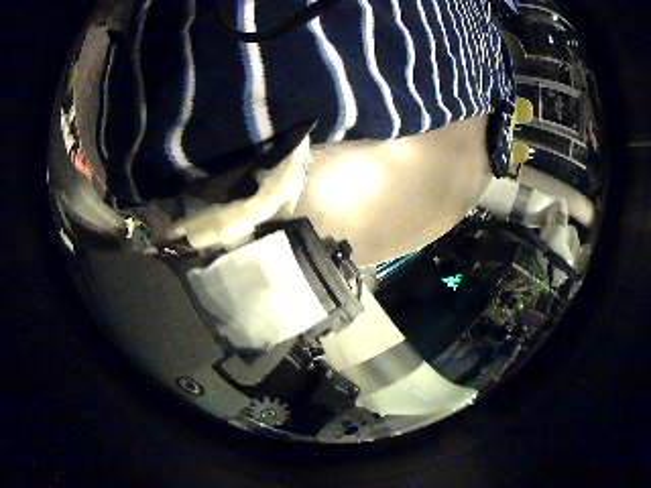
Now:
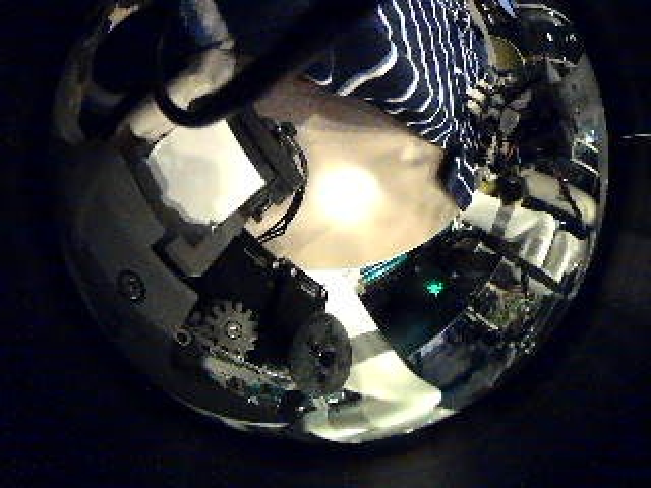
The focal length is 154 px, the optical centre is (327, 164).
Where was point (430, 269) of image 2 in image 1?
[451, 259]
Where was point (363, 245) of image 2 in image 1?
[401, 222]
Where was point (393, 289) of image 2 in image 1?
[408, 286]
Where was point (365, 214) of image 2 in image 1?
[410, 167]
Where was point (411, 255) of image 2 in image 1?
[429, 244]
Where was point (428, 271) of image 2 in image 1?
[449, 262]
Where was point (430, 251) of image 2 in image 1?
[446, 240]
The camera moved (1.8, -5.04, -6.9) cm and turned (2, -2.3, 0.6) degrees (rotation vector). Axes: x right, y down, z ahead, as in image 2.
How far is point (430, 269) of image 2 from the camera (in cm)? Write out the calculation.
Same point in image 1: (451, 259)
Lens distortion: too large to triangulate
Depth ≈ 27.0 cm
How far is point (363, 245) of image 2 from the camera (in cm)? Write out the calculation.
Same point in image 1: (401, 222)
Lens distortion: too large to triangulate
Depth ≈ 17.2 cm
